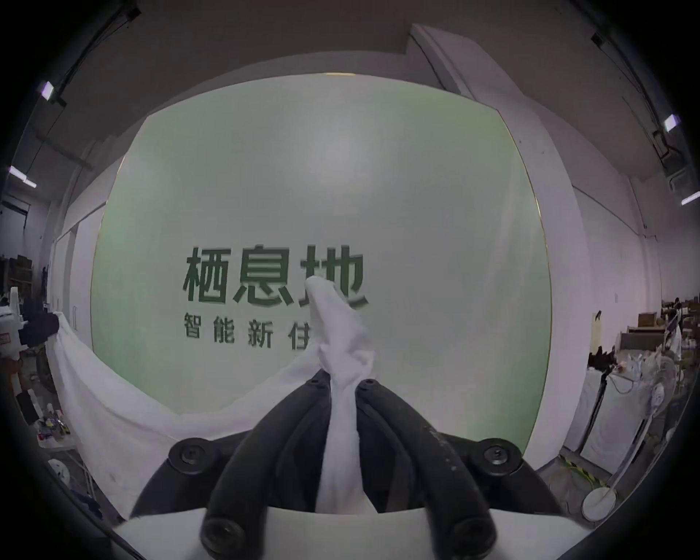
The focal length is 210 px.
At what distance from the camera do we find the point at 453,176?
32.9 cm

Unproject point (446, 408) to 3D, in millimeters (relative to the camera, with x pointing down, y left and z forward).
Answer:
(213, -160, 279)

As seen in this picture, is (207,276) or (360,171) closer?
(207,276)

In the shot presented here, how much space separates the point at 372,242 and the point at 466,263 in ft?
0.533

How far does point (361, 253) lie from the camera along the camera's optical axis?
11.95 inches

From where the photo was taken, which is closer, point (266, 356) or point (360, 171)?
point (266, 356)

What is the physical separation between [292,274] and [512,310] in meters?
0.389

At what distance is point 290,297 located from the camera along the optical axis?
291 mm

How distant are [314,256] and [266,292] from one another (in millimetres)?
89

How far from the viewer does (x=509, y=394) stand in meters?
0.284

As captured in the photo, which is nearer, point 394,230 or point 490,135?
point 394,230

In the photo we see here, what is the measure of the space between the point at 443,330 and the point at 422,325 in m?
0.039

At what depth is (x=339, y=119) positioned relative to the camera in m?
0.333

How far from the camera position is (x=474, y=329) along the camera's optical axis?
0.973 feet

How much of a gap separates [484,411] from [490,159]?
523mm

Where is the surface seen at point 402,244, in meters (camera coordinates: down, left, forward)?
(-0.055, -0.080, 0.308)

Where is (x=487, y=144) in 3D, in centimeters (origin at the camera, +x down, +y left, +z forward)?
(-32.1, -32.4, 34.8)

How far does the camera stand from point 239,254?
293mm

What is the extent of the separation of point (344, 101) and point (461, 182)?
30.1 centimetres

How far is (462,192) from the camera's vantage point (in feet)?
1.068

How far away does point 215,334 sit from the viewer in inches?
10.86
